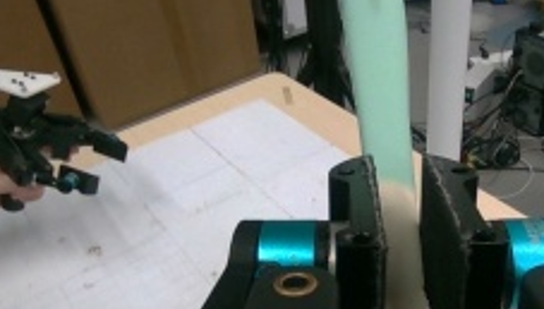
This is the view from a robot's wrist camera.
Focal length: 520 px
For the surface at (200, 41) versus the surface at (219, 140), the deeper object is the surface at (200, 41).
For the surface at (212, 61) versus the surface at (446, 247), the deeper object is the surface at (212, 61).
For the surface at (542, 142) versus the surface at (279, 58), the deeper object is the surface at (279, 58).
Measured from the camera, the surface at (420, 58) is 7.9 ft away.
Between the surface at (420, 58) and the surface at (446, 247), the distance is 8.1 ft.
